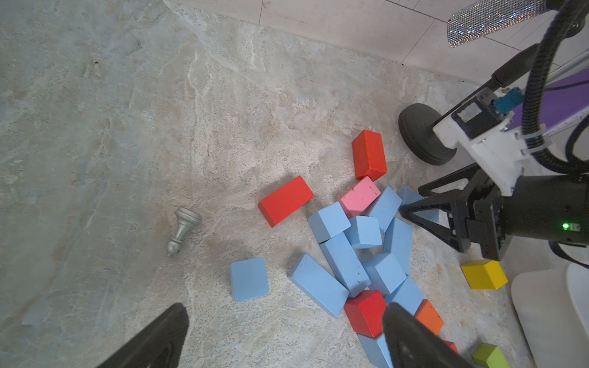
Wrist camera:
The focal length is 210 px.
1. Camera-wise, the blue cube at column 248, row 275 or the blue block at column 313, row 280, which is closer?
the blue cube
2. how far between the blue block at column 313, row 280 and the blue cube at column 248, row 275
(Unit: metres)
0.069 metres
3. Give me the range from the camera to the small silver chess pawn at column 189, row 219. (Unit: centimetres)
18.2 centimetres
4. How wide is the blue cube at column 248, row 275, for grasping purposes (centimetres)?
3.0 centimetres
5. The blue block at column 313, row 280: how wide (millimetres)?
29 millimetres
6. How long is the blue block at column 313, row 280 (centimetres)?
6.0 centimetres
